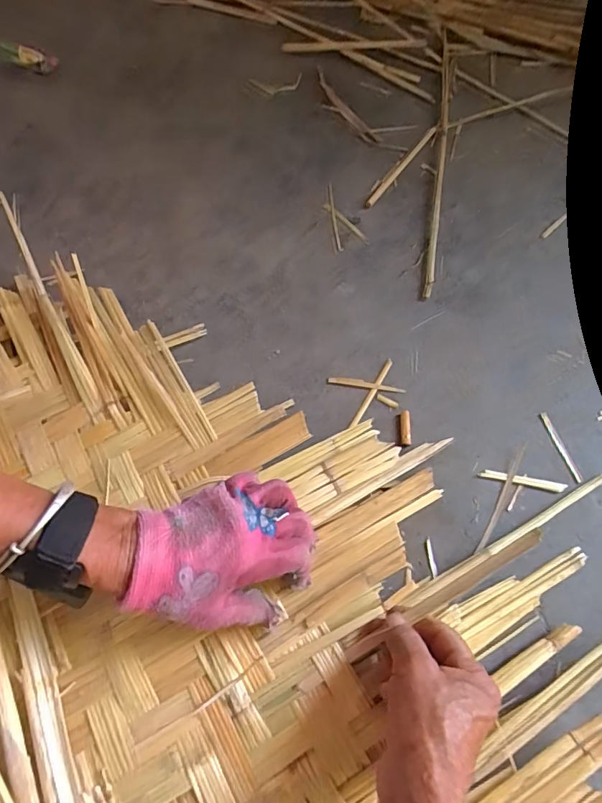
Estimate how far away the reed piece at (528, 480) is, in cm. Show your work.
Opposite edges: (479, 472), (565, 489)
True size ≈ 7.7 cm
Size in pixels = √((565 − 479)² + (489 − 472)²) = 88 px
Focal length ≈ 470 px
Distance from the camera = focal length × true size / size in pixels = 470 × 7.7 / 88 = 41.1 cm
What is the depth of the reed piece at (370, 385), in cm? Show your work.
Opposite edges: (327, 379), (405, 391)
True size ≈ 7.6 cm
Size in pixels = √((405 − 327)² + (391 − 379)²) = 79 px
Distance from the camera = focal length × true size / size in pixels = 470 × 7.6 / 79 = 45.2 cm
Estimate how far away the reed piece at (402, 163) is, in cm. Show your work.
Opposite edges: (436, 125), (365, 207)
True size ≈ 13.5 cm
Size in pixels = √((436 − 365)² + (207 − 125)²) = 108 px
Distance from the camera = focal length × true size / size in pixels = 470 × 13.5 / 108 = 58.8 cm
